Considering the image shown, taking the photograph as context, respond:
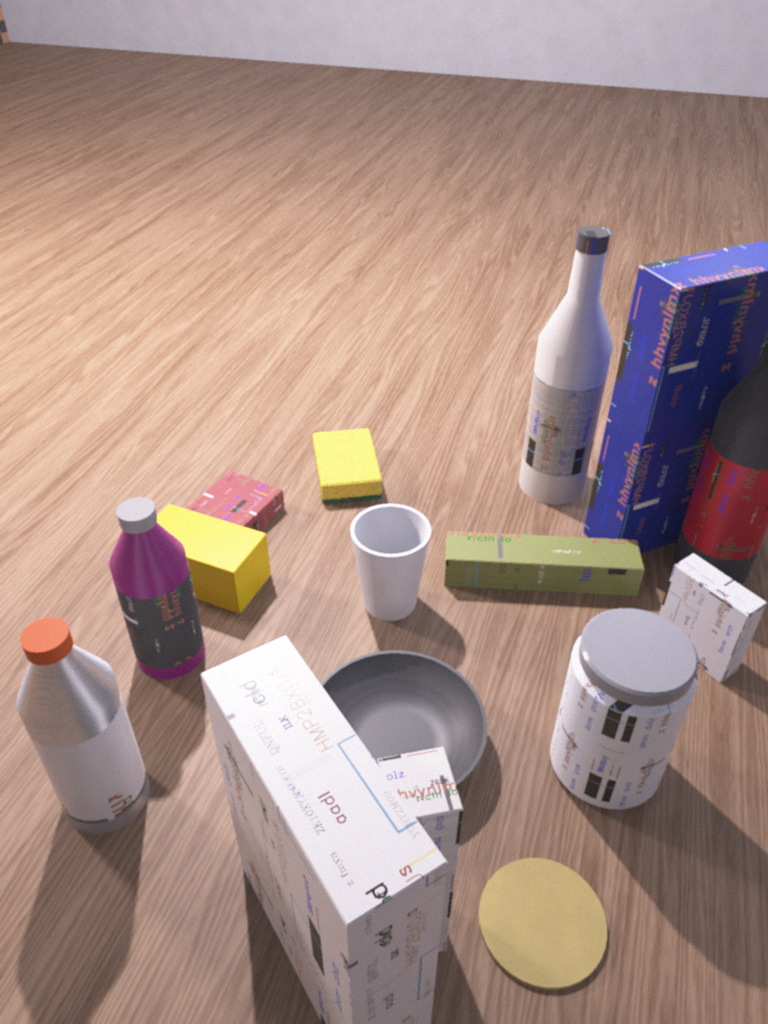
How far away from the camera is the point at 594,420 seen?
87.0 cm

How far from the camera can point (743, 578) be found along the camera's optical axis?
82.3 centimetres

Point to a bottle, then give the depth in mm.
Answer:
(569, 381), 827 mm

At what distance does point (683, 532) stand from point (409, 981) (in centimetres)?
54.3

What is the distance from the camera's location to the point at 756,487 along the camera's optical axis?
0.74m

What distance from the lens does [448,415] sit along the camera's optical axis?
1.07 meters

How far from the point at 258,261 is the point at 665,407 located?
0.94 m

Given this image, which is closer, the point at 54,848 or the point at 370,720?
the point at 54,848

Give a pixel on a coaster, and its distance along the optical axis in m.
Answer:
(542, 923), 0.565 m

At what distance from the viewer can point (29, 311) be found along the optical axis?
4.278 feet

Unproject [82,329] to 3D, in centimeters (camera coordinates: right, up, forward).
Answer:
(-46.7, 28.3, 125.7)

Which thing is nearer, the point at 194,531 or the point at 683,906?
the point at 683,906

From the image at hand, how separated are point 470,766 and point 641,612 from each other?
176 mm

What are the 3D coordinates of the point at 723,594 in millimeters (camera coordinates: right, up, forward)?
(290, -71, 694)

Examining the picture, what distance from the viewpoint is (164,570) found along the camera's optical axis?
660 millimetres

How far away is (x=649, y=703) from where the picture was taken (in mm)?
551

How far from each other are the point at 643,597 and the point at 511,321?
0.61 m

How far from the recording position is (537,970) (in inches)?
21.31

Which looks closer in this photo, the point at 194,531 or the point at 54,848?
the point at 54,848
